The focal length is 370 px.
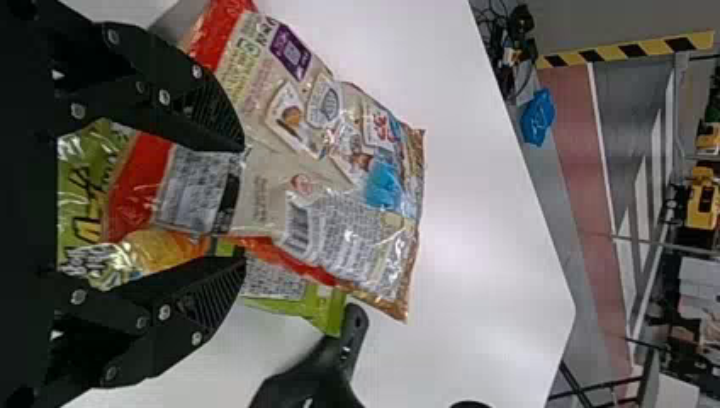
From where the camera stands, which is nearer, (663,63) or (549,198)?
(549,198)

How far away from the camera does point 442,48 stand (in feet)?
1.415

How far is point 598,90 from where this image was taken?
323.9 cm

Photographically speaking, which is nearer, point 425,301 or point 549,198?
point 425,301

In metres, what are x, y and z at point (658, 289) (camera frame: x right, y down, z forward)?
(5.793, 1.735, 7.245)

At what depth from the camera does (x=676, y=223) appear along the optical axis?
282.22 inches

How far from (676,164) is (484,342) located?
858.1 centimetres

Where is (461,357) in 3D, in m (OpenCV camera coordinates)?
(0.152, 0.248, 0.587)

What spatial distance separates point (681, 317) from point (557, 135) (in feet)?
26.061

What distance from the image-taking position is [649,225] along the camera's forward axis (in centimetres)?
595.1

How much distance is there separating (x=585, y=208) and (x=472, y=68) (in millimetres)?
3522

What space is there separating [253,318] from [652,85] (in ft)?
20.245

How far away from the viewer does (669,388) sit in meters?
6.393

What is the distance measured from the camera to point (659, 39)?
1767mm

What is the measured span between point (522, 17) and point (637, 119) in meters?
3.538

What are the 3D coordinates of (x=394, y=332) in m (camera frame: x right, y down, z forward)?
(0.036, 0.164, 0.464)

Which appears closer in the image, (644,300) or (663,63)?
(663,63)

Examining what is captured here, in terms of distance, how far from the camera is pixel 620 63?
362.9 centimetres

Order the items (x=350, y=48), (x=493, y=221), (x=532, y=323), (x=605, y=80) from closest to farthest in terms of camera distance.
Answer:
(x=350, y=48) → (x=493, y=221) → (x=532, y=323) → (x=605, y=80)

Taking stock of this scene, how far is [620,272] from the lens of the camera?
4930mm

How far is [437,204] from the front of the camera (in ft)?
1.556

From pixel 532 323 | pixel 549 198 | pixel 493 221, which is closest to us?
pixel 493 221

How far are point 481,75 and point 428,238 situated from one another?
23.5 centimetres
